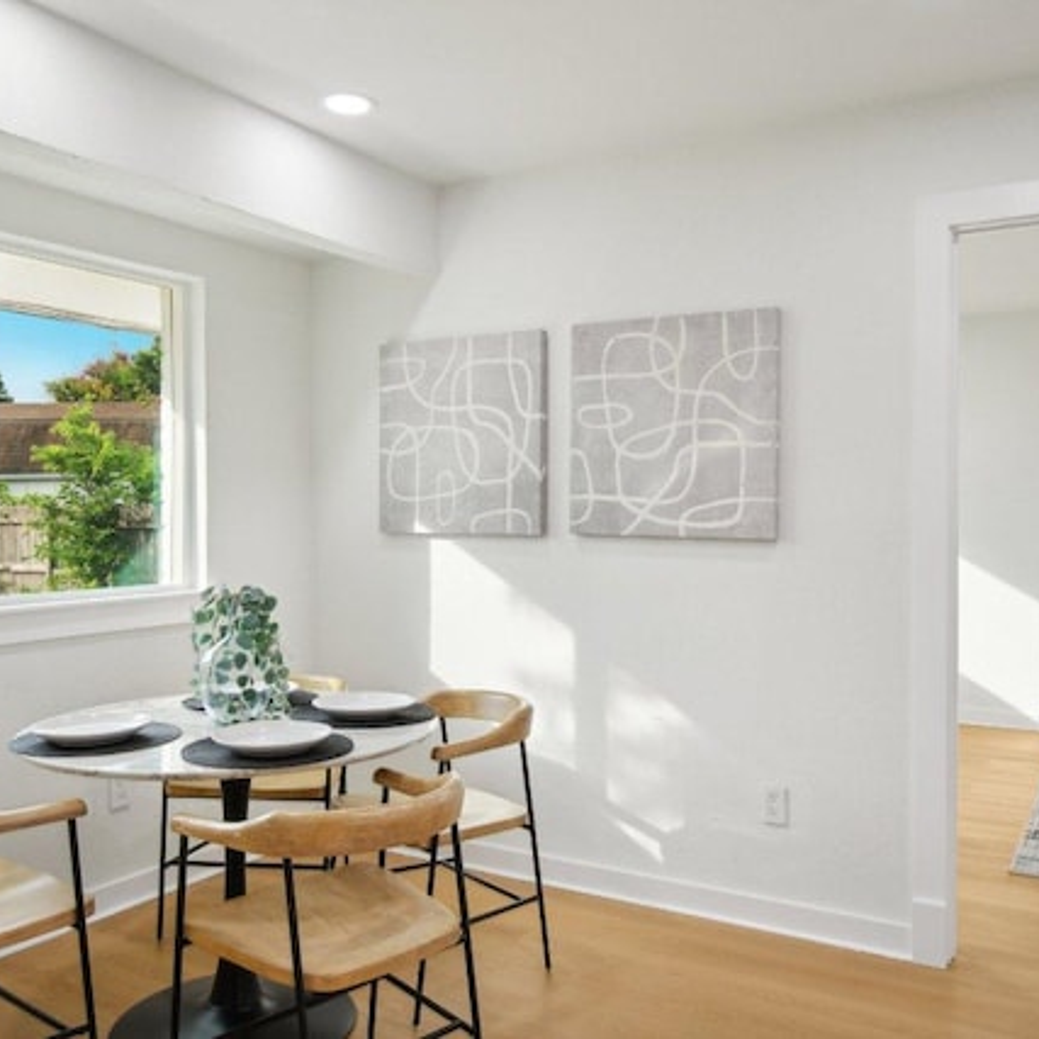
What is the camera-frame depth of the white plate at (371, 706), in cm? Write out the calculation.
Edge pixels: (311, 703), (418, 703)
True size parallel to the image plane ≈ 28.3 cm
Size in pixels = 418 - 311 = 107 px
Focal length ≈ 1100 px
Distance from the camera = focal length × true size / size in pixels = 1100 × 28.3 / 107 = 290.9 cm
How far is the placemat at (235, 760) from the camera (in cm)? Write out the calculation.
Edge pixels: (181, 755), (352, 749)
True size parallel to the image plane ≈ 37.5 cm
Size in pixels = √((352 - 181)² + (755 - 749)²) = 171 px
Distance from the camera = focal length × true size / size in pixels = 1100 × 37.5 / 171 = 241.2 cm
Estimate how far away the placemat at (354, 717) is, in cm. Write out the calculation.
Edge pixels: (291, 711), (433, 711)
True size parallel to the image plane ≈ 36.9 cm
Size in pixels = 433 - 291 = 142 px
Distance from the camera = focal length × true size / size in pixels = 1100 × 36.9 / 142 = 285.8 cm
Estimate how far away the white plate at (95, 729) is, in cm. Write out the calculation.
Edge pixels: (27, 728), (148, 726)
True size parallel to the image plane ≈ 28.0 cm
Size in pixels = √((148 - 27)² + (728 - 726)²) = 121 px
Distance from the camera = focal length × true size / size in pixels = 1100 × 28.0 / 121 = 254.5 cm
